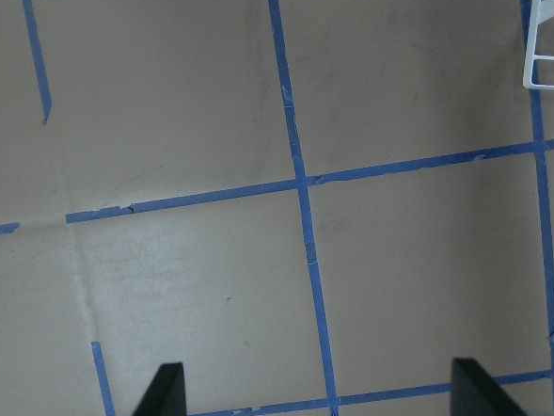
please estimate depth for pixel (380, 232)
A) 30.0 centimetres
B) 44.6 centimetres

B) 44.6 centimetres

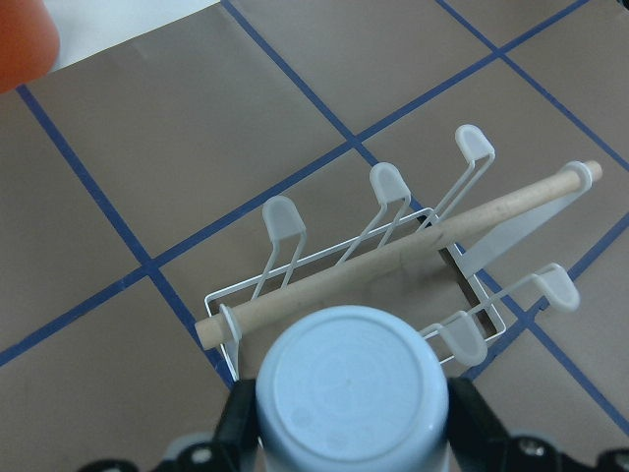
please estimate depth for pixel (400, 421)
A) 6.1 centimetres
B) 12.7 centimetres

B) 12.7 centimetres

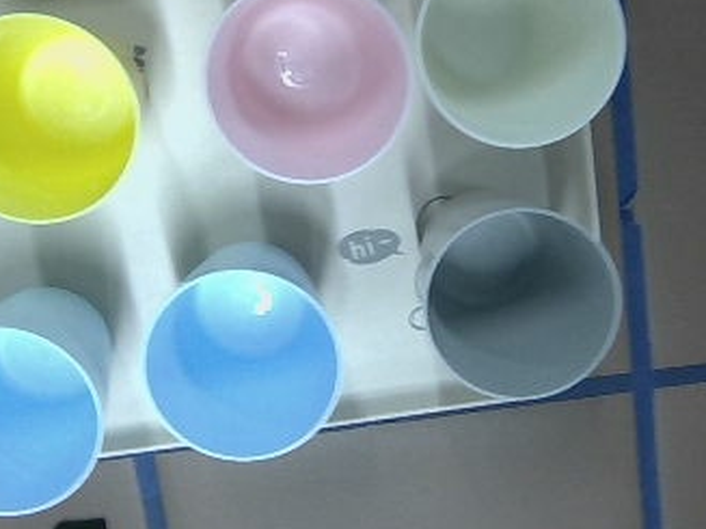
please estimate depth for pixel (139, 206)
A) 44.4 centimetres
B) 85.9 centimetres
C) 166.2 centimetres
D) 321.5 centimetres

A) 44.4 centimetres

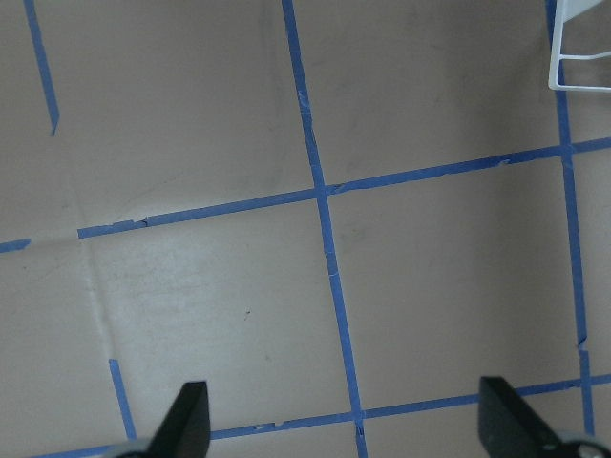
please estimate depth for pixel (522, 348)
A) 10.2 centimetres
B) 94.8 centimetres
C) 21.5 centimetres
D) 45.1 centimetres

D) 45.1 centimetres

